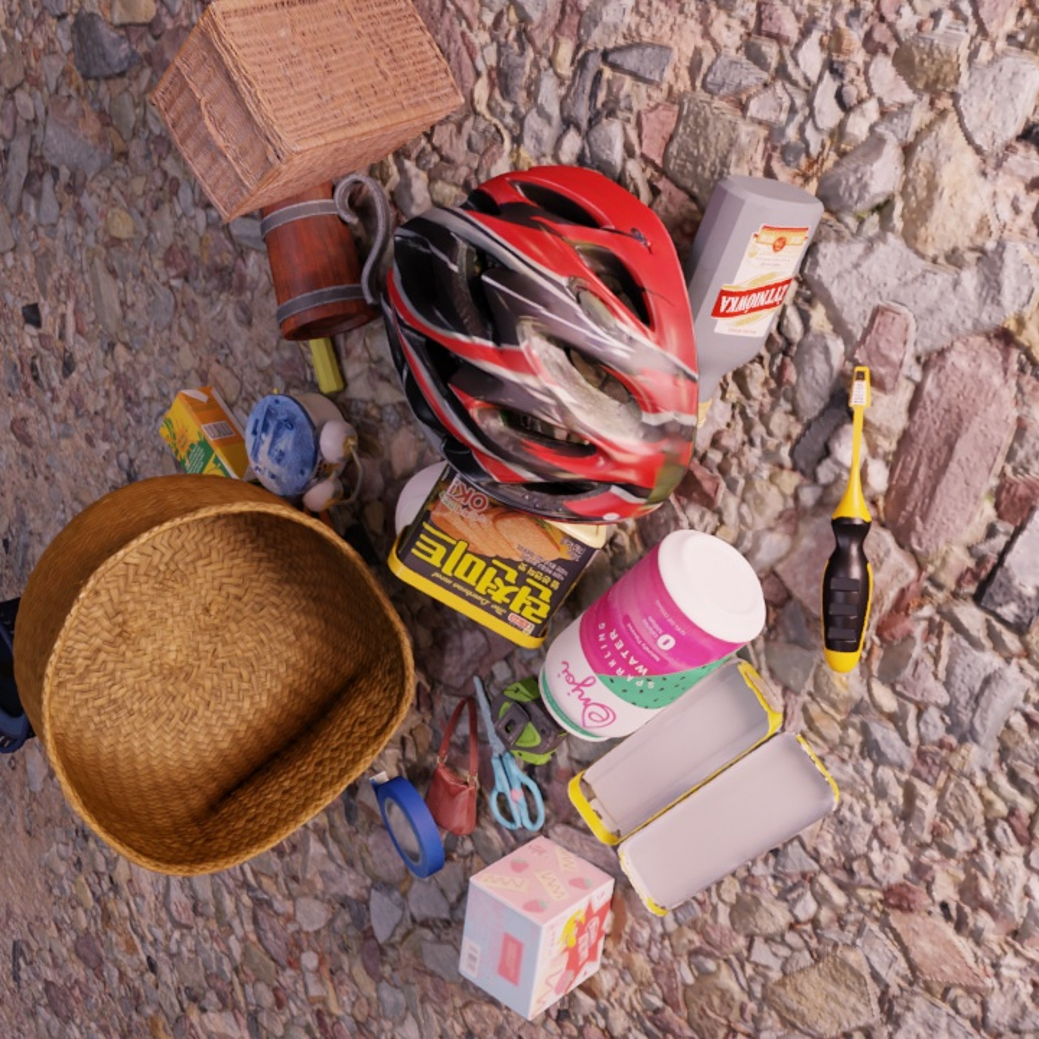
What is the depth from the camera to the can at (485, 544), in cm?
97.4
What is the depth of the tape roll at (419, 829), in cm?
116.9
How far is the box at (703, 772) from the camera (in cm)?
96.9
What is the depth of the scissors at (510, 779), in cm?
110.6
